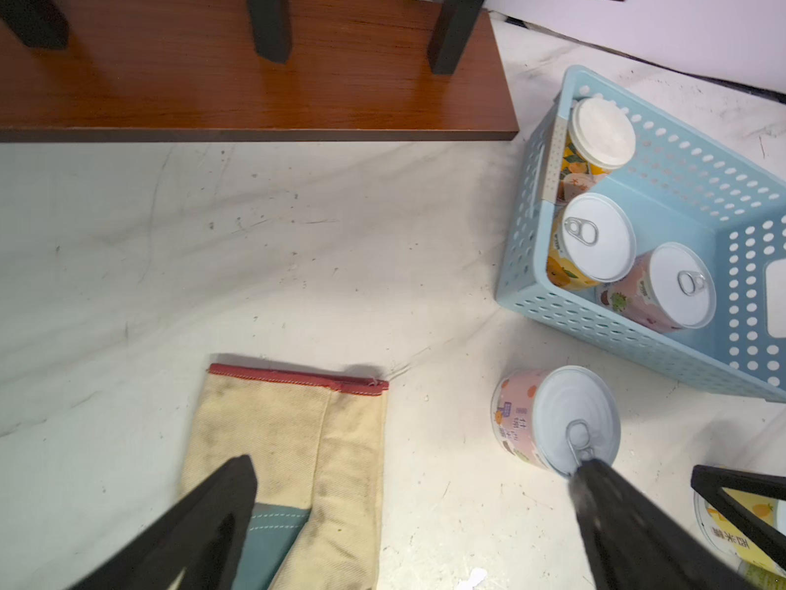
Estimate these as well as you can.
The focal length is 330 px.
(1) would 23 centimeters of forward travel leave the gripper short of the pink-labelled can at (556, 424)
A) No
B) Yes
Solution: A)
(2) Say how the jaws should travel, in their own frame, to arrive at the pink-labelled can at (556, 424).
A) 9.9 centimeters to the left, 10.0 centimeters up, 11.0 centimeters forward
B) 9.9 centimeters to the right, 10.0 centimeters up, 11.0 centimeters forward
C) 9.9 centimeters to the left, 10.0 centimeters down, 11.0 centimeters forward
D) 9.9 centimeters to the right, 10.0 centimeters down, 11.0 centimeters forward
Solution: D)
